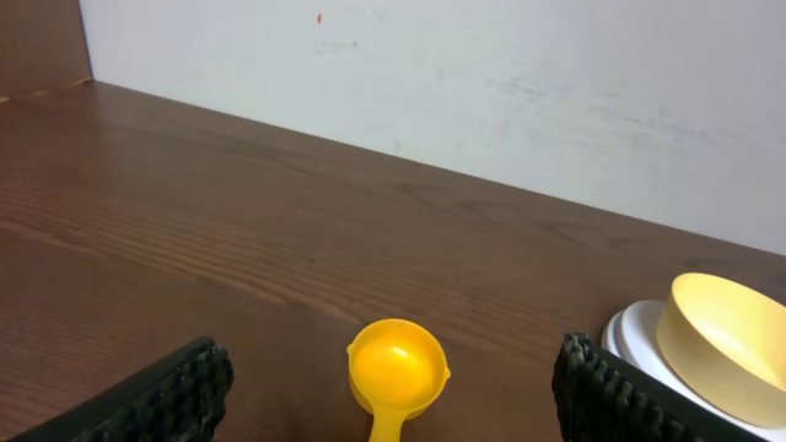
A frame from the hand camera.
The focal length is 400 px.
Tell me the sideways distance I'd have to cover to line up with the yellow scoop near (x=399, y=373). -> right 0.1 in
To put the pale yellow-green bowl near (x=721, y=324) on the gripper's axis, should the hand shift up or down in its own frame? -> down
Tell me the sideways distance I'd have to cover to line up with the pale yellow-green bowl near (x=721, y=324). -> right 10.5 in
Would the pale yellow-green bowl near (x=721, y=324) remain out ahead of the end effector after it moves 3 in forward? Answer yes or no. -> yes
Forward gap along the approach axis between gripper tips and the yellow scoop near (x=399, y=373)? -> 5.2 in
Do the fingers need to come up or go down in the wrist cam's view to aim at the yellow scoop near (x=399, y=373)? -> down
